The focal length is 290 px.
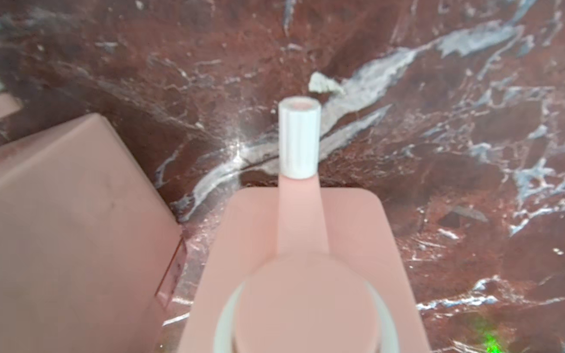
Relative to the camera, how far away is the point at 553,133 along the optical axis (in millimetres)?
92

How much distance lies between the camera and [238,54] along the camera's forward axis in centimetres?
8.8

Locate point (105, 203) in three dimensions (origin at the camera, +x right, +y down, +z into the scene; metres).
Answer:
(-0.051, 0.007, 0.089)

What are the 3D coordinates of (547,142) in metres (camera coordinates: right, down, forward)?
(0.091, -0.011, 0.094)

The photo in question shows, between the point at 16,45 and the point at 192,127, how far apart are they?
5.3 cm

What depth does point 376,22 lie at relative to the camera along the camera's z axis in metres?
0.08

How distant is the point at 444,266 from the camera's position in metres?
0.13

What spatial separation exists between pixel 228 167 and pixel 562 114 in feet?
0.37

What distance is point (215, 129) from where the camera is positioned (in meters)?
0.10

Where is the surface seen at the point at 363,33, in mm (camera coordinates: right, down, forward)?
(23, -38, 82)

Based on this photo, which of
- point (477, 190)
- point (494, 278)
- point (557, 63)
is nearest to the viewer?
point (557, 63)

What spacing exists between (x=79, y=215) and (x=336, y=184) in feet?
0.26

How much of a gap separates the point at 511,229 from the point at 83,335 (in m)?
0.15

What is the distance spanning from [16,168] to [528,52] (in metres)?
0.14

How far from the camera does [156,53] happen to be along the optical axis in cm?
8.9

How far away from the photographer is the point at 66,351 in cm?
6.8

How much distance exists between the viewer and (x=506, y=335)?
0.506ft

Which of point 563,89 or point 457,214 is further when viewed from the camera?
point 457,214

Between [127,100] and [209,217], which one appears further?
[209,217]

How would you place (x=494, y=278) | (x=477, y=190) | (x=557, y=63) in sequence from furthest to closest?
(x=494, y=278) → (x=477, y=190) → (x=557, y=63)

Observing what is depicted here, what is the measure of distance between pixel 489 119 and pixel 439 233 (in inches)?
1.89

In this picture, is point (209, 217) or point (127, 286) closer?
point (127, 286)

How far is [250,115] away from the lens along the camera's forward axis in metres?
0.10
